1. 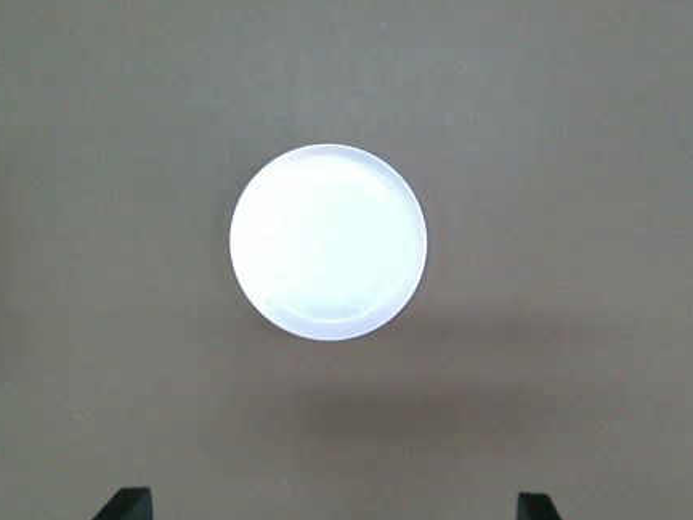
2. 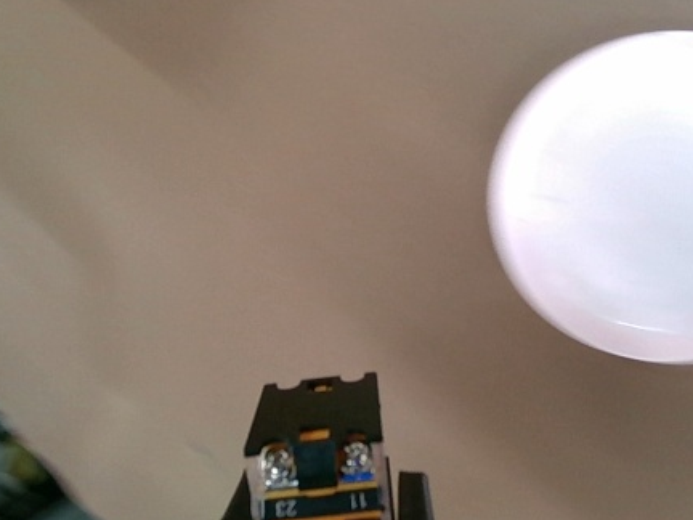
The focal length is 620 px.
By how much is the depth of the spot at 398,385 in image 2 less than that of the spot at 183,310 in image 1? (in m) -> 0.141 meters
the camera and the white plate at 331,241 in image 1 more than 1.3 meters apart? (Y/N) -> N
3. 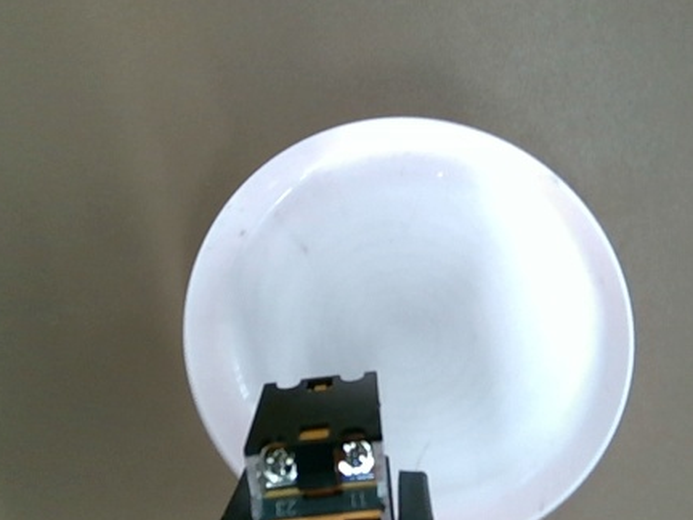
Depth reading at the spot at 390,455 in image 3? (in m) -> approx. 0.270 meters
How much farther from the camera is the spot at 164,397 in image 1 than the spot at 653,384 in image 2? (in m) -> 0.258 meters
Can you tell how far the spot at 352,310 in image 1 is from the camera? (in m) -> approx. 0.604 meters
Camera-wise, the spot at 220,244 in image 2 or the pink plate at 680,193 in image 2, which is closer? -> the pink plate at 680,193 in image 2
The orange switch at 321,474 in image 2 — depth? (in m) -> approx. 0.121 meters
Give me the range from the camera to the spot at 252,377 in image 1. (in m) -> approx. 0.624 meters
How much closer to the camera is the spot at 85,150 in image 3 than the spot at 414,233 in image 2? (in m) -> 0.150 meters
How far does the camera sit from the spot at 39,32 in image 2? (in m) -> approx. 0.587 meters
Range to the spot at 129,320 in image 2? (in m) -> approx. 0.637 meters
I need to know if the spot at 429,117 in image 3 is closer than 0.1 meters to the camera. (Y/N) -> N
